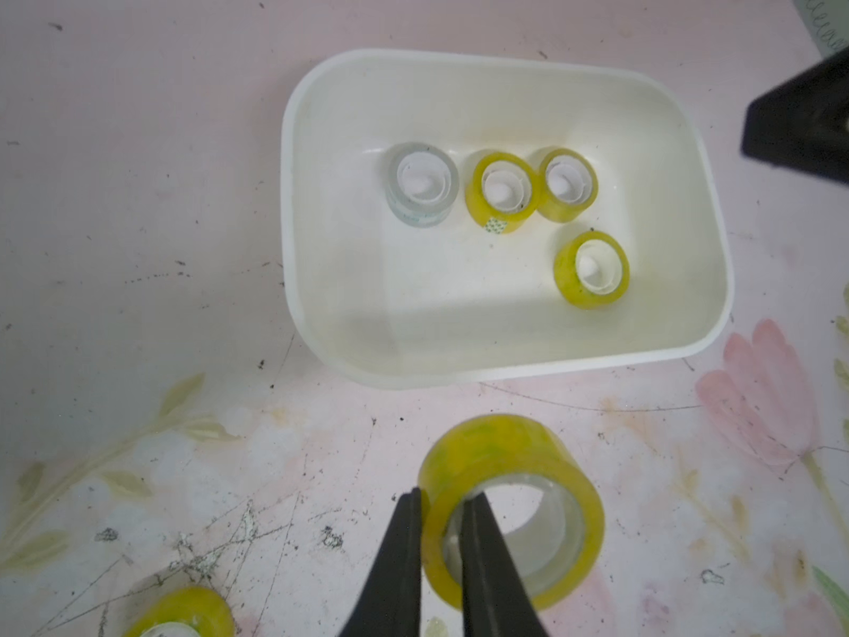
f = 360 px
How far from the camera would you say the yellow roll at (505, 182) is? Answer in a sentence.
The distance between the lens and the yellow roll at (505, 182) is 25.9 cm.
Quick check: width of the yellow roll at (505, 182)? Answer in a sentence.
For the yellow roll at (505, 182), the width is 5.3 cm.
